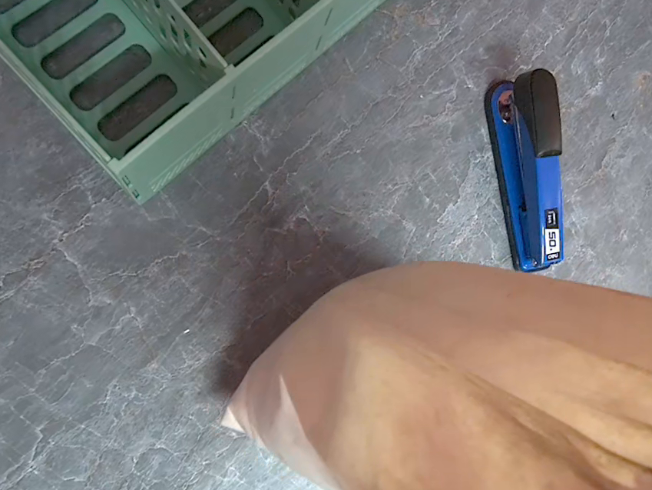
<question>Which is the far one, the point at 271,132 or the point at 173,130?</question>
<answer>the point at 271,132</answer>
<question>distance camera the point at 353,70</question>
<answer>16.9 inches</answer>
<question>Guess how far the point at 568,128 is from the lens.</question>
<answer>18.3 inches</answer>
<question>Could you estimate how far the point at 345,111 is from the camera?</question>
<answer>16.7 inches</answer>
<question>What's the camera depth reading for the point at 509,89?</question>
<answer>17.4 inches</answer>
